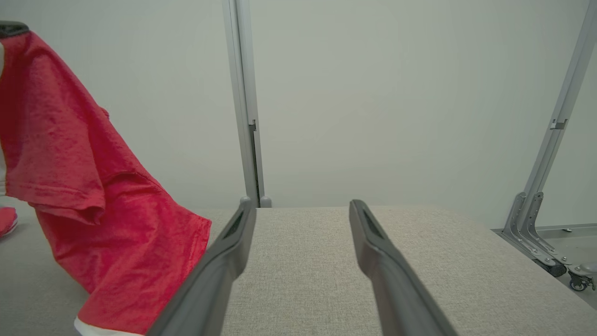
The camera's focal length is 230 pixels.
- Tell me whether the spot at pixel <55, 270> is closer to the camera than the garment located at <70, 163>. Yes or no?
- no
